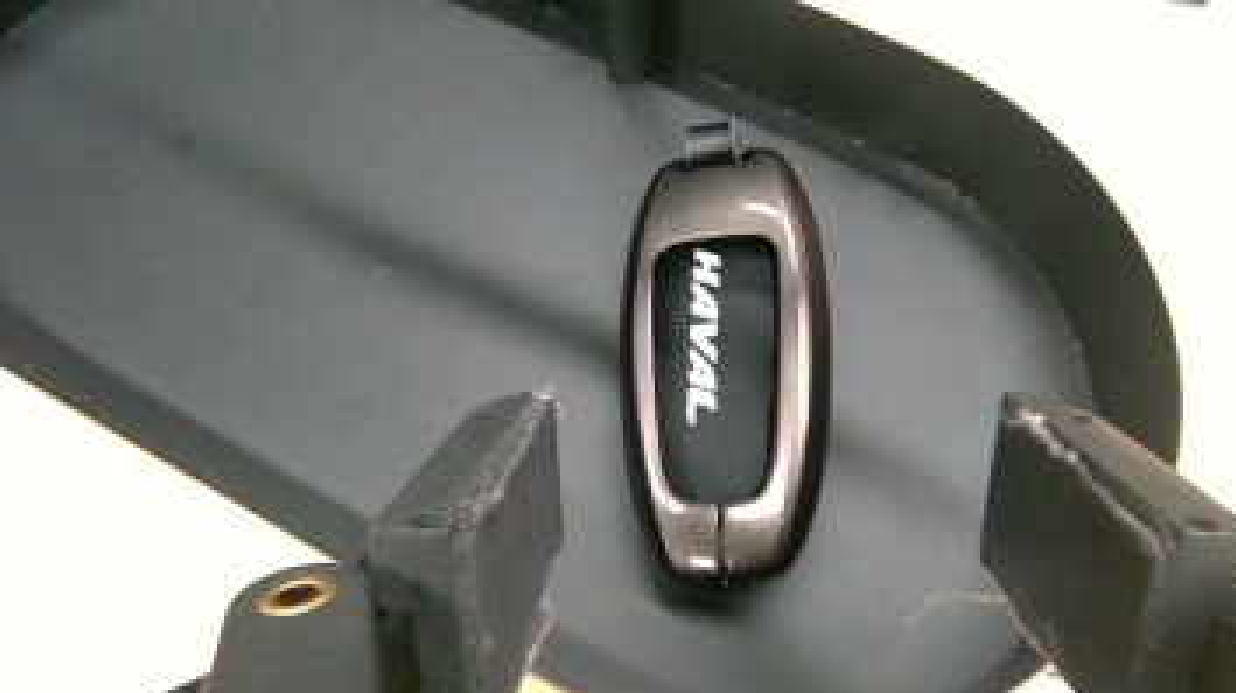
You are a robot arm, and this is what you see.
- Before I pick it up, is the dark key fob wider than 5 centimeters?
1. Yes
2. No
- 2. No
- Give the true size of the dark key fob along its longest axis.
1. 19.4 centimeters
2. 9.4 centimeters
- 2. 9.4 centimeters
